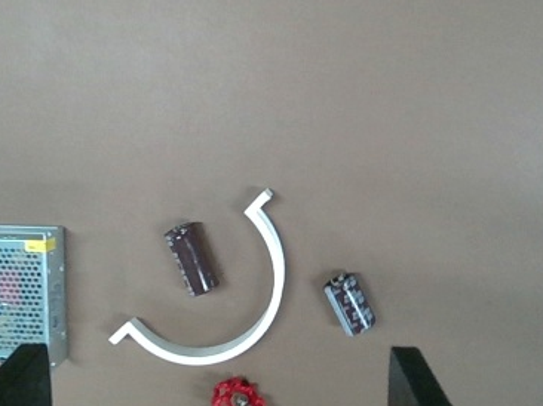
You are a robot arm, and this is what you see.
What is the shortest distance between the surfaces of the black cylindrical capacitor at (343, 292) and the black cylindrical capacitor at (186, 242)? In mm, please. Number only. 95
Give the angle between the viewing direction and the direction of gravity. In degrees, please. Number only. 9
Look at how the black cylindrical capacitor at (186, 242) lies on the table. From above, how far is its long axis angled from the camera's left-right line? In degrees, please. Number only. 66
